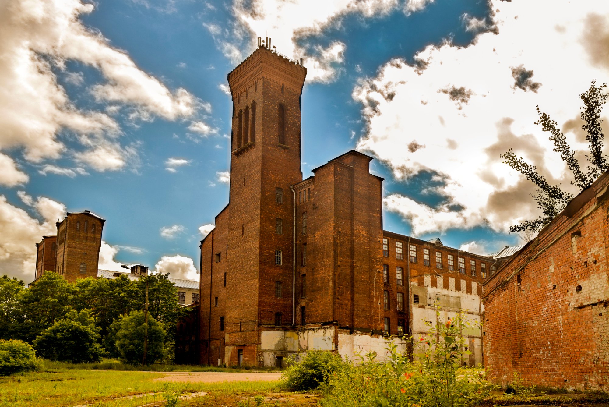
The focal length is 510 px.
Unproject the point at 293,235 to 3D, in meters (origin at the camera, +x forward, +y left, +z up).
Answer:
(41.88, 0.89, -2.58)

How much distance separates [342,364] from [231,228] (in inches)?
1223

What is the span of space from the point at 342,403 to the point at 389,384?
70.0 inches

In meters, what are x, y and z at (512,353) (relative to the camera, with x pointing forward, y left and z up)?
(13.88, -5.64, -4.08)

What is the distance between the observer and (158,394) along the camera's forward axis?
568 inches

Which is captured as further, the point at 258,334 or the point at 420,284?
the point at 420,284

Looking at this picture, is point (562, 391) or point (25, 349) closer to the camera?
point (562, 391)

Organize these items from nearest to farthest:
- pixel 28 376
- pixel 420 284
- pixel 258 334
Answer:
1. pixel 28 376
2. pixel 258 334
3. pixel 420 284

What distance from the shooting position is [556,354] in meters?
11.8

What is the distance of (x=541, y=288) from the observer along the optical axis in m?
12.6

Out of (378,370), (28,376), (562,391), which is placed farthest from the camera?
(28,376)

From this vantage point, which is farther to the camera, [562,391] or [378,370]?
[562,391]

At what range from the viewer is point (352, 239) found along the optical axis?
39062 millimetres

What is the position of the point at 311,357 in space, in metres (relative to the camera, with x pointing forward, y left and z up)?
(16.83, -0.23, -5.07)

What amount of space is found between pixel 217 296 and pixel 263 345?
9.59 m

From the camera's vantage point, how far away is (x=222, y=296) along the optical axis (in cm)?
4481

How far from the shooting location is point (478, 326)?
10656mm

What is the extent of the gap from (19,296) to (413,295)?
35195 mm

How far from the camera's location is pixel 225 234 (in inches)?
1843

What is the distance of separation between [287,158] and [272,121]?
333cm

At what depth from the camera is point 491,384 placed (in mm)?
8992

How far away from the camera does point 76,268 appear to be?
68.2 meters

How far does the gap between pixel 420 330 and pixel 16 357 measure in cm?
3151
